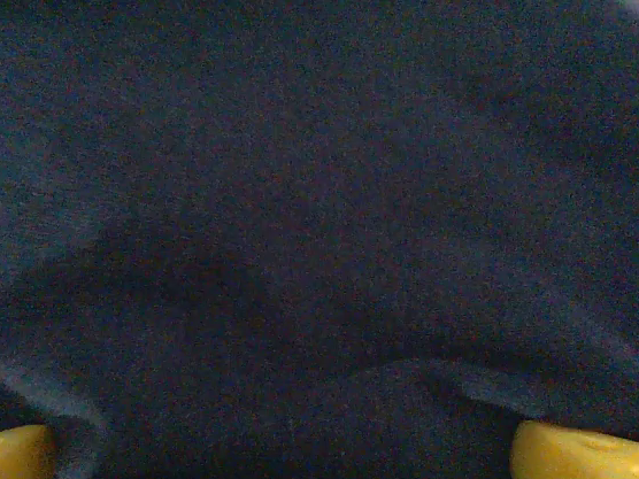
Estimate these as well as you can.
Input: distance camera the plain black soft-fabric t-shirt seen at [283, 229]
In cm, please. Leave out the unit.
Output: 10.2
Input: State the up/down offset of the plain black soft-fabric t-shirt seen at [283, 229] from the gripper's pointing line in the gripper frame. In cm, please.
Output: up by 3.7
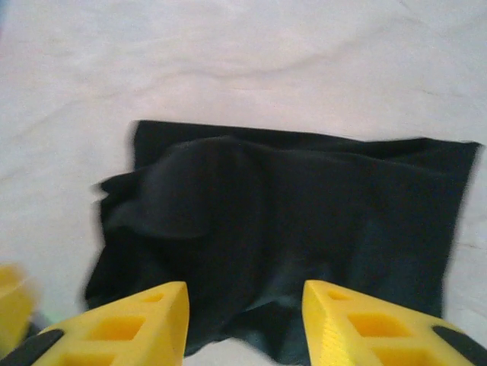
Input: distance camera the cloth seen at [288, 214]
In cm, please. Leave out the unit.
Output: 23.4
